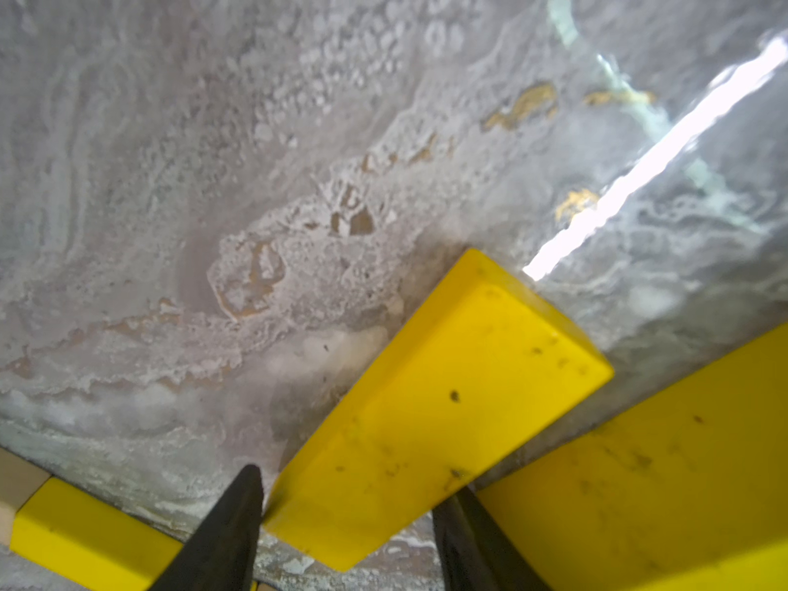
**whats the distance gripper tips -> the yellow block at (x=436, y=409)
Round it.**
About 5 centimeters

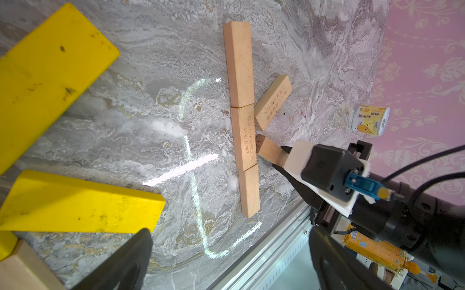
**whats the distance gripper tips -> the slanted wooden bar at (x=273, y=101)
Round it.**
About 16 centimeters

